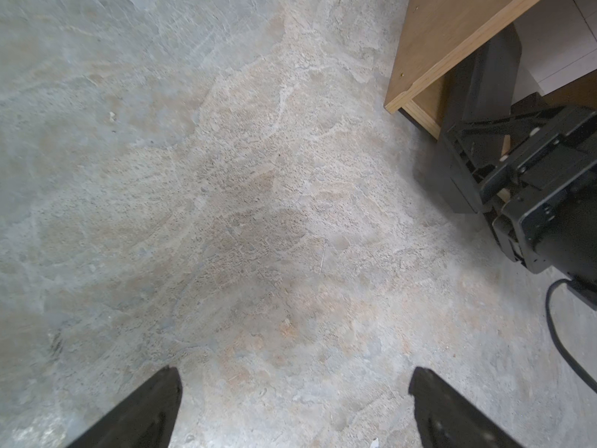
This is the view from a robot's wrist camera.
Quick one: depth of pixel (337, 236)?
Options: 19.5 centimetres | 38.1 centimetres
19.5 centimetres
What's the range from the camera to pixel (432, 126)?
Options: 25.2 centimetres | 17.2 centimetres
25.2 centimetres
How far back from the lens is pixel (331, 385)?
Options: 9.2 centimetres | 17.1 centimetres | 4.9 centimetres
17.1 centimetres
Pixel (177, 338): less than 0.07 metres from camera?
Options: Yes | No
No
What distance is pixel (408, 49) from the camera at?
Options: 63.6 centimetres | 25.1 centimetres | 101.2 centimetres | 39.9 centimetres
25.1 centimetres
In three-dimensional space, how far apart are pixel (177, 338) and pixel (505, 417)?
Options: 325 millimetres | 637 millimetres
325 millimetres
